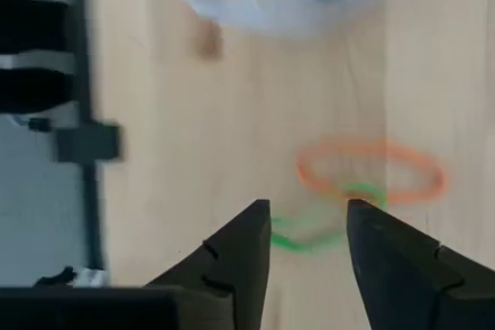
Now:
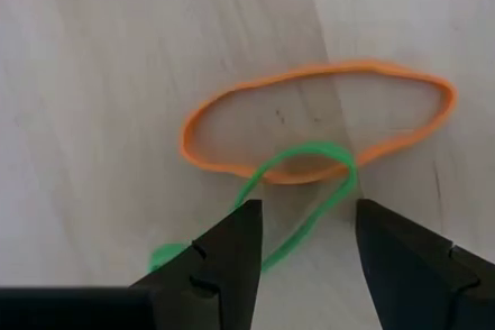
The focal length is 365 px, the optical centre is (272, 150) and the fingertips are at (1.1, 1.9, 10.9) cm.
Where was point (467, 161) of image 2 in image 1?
[445, 214]
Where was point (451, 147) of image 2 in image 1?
[439, 205]
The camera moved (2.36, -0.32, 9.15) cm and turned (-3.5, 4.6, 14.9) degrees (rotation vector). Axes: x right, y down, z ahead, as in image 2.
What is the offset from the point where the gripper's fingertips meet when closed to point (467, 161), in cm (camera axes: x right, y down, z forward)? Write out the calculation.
In image 1: (445, 214)
Lens distortion: small
Without the rotation = (445, 214) rotated by (3.5, -4.6, -14.9) degrees = (417, 149)
Disparity in x = 417 - 467 = -50 px
Pixels from centre = 417 - 272 = 145 px
Depth = (focal length * move right - pixels from centre * move ahead) / disparity = (365 * 2.36 - 145 * 9.15) / (-50) = (861.4 - 1326.75) / (-50) = -465.35 / (-50) = 9.3 cm
Right of the camera = (x - centre x) * depth / focal length = (467 - 272) * 9.3 / 365 = 5.0 cm
Down from the camera = (y - centre y) * depth / focal length = (161 - 150) * 9.3 / 365 = 0.3 cm
Offset = (right, down, depth) - fingertips = (5.0, 0.3, 9.3) - (1.1, 1.9, 10.9) = (3.9, -1.6, -1.6) cm
Between the fingers? no
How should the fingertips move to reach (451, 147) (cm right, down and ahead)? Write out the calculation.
In image 1: (439, 205)
Lens distortion: small
Without the rotation = (439, 205) rotated by (3.5, -4.6, -14.9) degrees = (410, 142)
Disparity in x = 410 - 451 = -41 px
Pixels from centre = 410 - 272 = 138 px
Depth = (focal length * move right - pixels from centre * move ahead) / disparity = (365 * 2.36 - 138 * 9.15) / (-41) = (861.4 - 1262.7) / (-41) = -401.3 / (-41) = 9.8 cm
Right of the camera = (x - centre x) * depth / focal length = (451 - 272) * 9.8 / 365 = 4.8 cm
Down from the camera = (y - centre y) * depth / focal length = (147 - 150) * 9.8 / 365 = -0.1 cm
Offset = (right, down, depth) - fingertips = (4.8, -0.1, 9.8) - (1.1, 1.9, 10.9) = (3.7, -2.0, -1.1) cm
Between the fingers? no
